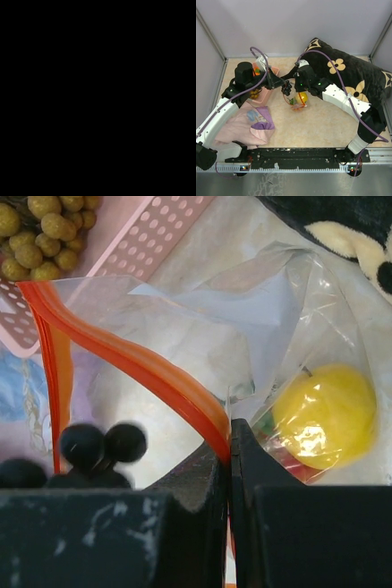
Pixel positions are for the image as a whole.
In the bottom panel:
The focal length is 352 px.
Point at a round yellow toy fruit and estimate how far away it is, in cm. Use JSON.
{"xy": [324, 416], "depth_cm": 25.6}
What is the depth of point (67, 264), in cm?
34.8
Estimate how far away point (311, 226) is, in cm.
28.3
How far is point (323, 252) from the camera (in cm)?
31.8
